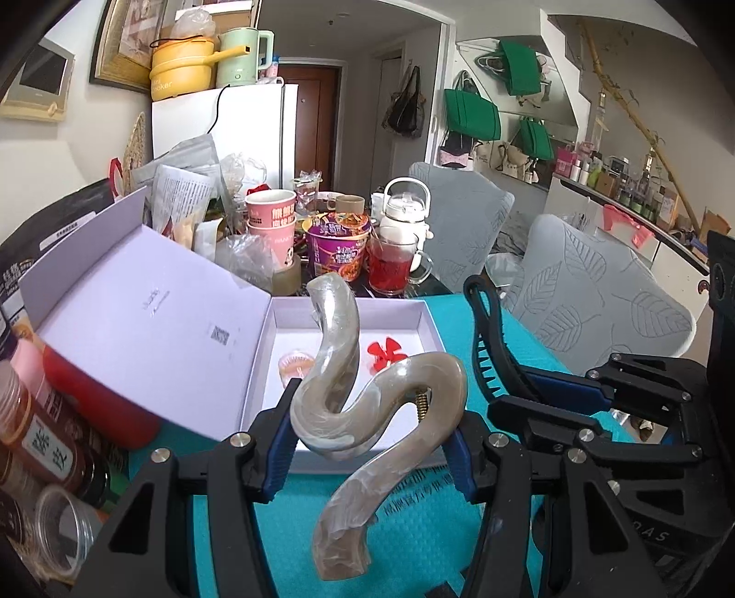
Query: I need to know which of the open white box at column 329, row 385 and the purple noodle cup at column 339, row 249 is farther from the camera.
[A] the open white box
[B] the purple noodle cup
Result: [B] the purple noodle cup
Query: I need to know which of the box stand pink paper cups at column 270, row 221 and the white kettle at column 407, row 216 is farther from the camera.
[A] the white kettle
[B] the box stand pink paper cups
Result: [A] the white kettle
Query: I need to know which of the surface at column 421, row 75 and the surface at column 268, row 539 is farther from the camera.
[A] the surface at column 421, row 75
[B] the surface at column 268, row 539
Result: [A] the surface at column 421, row 75
